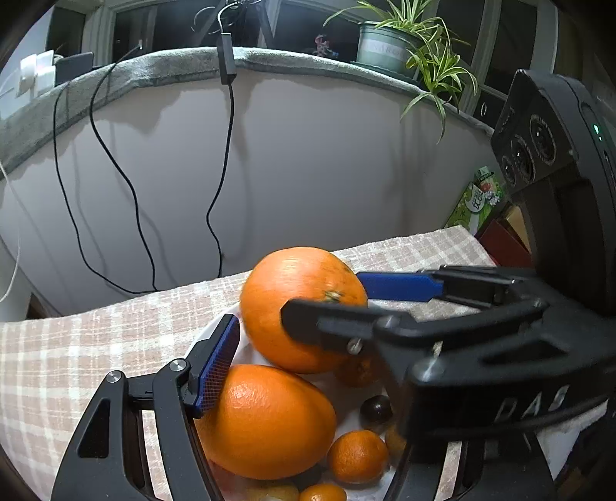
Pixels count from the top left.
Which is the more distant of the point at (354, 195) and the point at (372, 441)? Probably the point at (354, 195).
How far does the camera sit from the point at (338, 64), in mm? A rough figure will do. About 245 mm from the camera.
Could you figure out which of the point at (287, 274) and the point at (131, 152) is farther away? The point at (131, 152), it's more distant.
